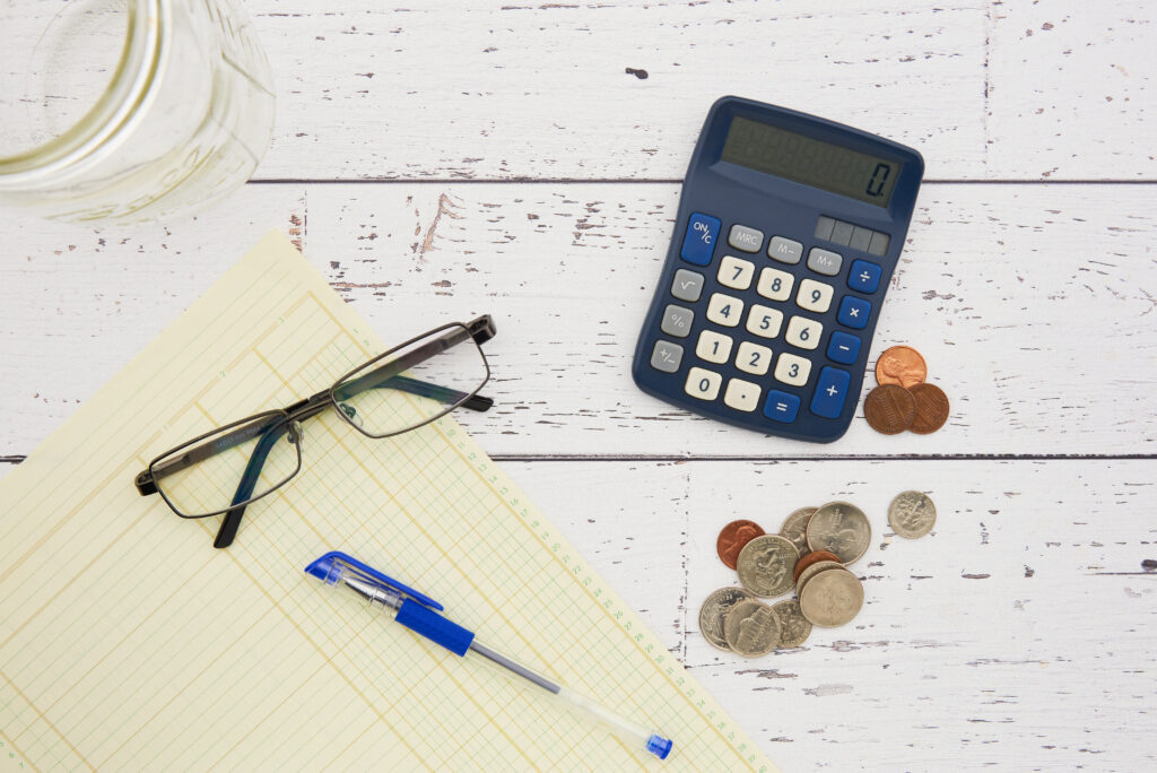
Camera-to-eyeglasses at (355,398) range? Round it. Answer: 44 centimetres
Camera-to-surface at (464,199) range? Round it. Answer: 44 centimetres
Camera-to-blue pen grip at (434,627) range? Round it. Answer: 43 centimetres
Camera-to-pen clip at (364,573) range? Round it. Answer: 43 centimetres
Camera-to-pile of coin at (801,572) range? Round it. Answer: 44 centimetres
